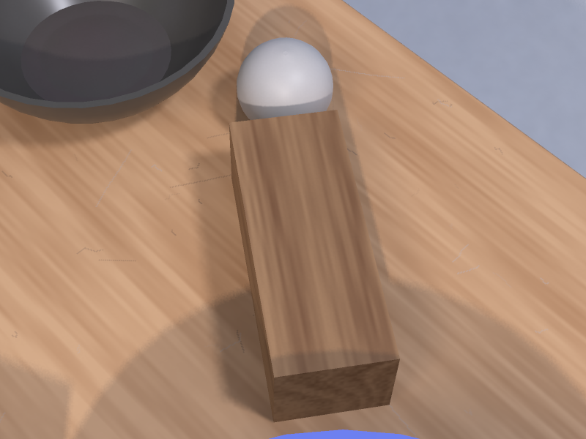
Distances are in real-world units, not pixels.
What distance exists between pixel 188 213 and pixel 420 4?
1181 mm

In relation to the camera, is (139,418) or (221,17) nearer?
(139,418)

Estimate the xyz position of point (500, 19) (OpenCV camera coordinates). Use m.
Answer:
(0.298, -0.288, 1.531)

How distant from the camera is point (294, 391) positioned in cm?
35.9

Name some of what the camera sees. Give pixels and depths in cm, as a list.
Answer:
- block (310, 268): 37.1 cm

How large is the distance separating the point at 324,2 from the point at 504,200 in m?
0.132

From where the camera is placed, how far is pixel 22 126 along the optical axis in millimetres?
450

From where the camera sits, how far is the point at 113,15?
0.481 m

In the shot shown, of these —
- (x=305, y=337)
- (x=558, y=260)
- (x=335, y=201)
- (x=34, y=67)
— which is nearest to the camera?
(x=305, y=337)

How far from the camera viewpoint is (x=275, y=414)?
1.220ft

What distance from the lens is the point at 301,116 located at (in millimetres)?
409

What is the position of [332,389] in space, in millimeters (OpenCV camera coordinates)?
(14, 58, 363)

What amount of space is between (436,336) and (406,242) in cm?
4.2

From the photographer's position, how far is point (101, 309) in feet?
1.318

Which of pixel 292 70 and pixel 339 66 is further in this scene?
pixel 339 66

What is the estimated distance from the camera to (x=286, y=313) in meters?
0.360

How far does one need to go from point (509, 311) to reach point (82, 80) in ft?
0.672

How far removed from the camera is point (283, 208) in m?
0.384
